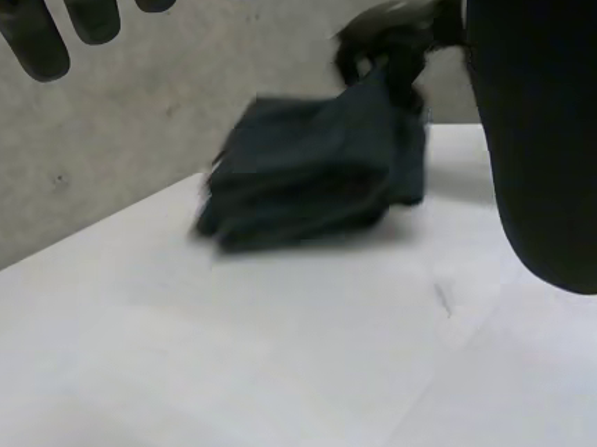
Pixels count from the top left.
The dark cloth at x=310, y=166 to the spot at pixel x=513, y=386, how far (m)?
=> 0.26 m
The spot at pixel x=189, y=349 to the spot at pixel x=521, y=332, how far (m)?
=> 0.23 m
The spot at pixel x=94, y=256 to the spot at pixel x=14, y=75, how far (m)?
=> 0.25 m
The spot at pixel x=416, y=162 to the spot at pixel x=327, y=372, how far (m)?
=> 0.24 m
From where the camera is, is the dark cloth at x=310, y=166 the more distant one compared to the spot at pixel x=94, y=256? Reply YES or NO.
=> NO
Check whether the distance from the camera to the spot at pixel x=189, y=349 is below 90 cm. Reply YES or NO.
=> YES
